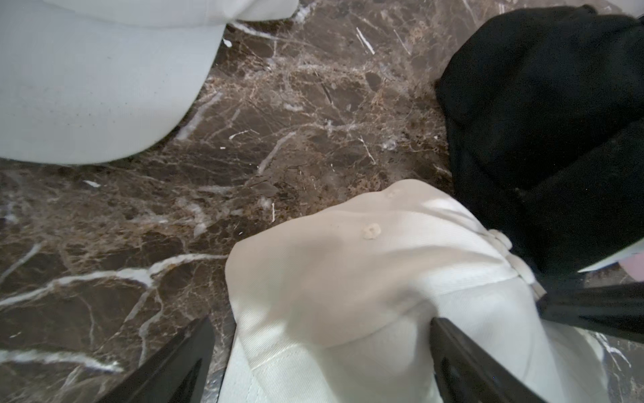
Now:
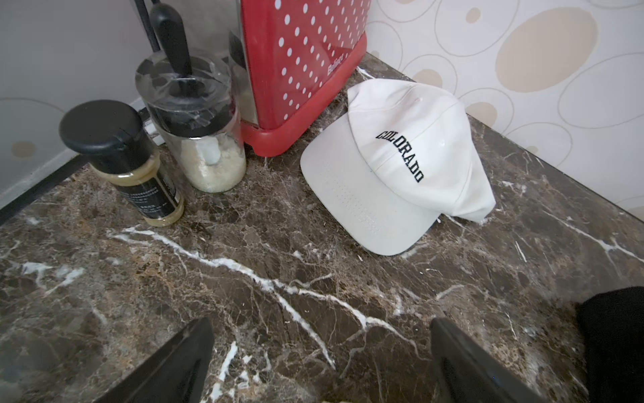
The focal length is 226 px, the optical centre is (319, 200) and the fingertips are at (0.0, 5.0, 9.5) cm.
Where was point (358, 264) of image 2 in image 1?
[94, 196]
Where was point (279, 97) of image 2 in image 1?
out of view
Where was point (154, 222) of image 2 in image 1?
out of view
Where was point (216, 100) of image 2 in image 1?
out of view
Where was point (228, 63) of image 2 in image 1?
out of view
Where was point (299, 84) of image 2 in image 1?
out of view
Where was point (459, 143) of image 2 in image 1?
out of view
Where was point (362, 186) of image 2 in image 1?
out of view
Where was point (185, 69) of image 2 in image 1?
out of view
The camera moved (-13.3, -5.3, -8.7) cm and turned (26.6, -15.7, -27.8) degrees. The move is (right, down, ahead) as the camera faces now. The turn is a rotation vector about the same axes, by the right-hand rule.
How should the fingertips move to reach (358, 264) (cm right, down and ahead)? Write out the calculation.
Match in image 1: (94, 196)
Lens distortion: small
Without the rotation = (94, 196) rotated by (-26.6, 15.7, 27.8) degrees = (191, 217)
Parallax in x = 191 − 358 = -167 px
Pixels from centre = 191 − 319 = -128 px
Depth = (focal length × move right − pixels from centre × move ahead) ÷ parallax = (226 × (-13.3) − (-128) × (-8.7)) ÷ (-167) = (-3005.8 − 1113.6) ÷ (-167) = -4119.4 ÷ (-167) = 24.7 cm
Right of the camera ≈ 4.3 cm
Down from the camera ≈ 6.5 cm
Offset = (right, down, depth) − fingertips = (4.3, 6.5, 24.7) − (0.0, 5.0, 9.5) = (4.3, 1.5, 15.2) cm
Between the fingers? no
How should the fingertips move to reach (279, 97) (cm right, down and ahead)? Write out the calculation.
Match in image 1: out of view, so can't triangulate
Estimated depth ≈ 21.8 cm
Right of the camera ≈ -3.9 cm
Down from the camera ≈ -9.4 cm
Offset = (right, down, depth) − fingertips = (-3.9, -9.4, 21.8) − (0.0, 5.0, 9.5) = (-3.9, -14.4, 12.3) cm
Between the fingers? no
